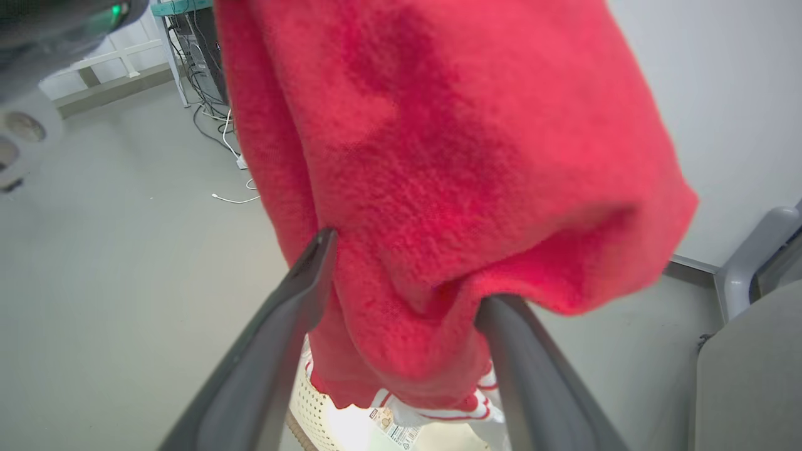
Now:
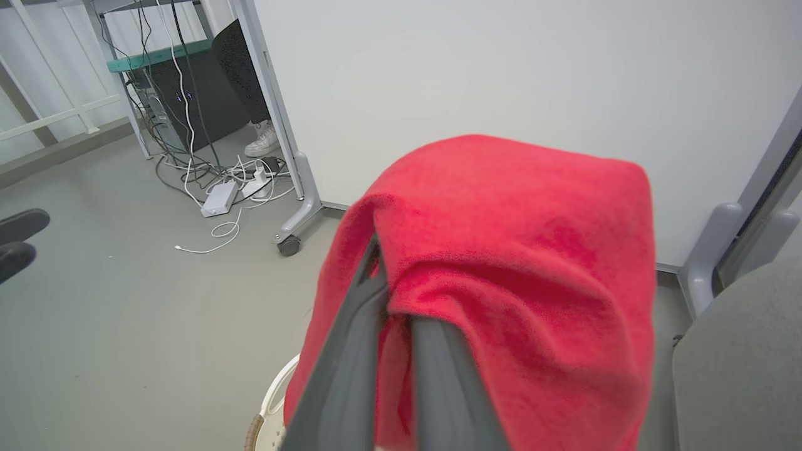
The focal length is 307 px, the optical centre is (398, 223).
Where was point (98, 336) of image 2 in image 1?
[138, 271]
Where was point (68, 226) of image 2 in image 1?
[110, 166]
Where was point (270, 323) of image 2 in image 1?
hidden
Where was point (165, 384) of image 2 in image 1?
[199, 321]
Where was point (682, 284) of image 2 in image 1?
[718, 285]
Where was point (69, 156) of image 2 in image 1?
[110, 98]
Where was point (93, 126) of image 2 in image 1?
[134, 70]
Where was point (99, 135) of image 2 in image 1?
[140, 80]
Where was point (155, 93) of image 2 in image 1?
[196, 40]
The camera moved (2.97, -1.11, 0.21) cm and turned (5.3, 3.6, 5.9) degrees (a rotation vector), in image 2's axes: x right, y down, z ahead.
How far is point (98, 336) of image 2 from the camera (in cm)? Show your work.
In image 1: (138, 271)
Lens distortion: too large to triangulate
Depth by eye ≈ 73.8 cm
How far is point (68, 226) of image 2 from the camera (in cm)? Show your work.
In image 1: (110, 166)
Lens distortion: too large to triangulate
Depth by eye ≈ 121.0 cm
